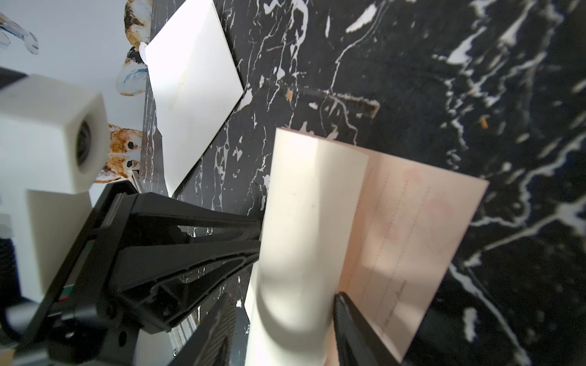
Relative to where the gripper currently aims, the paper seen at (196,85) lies 10 centimeters to the left and 8 centimeters up.
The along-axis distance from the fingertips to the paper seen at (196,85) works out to 19 centimeters.
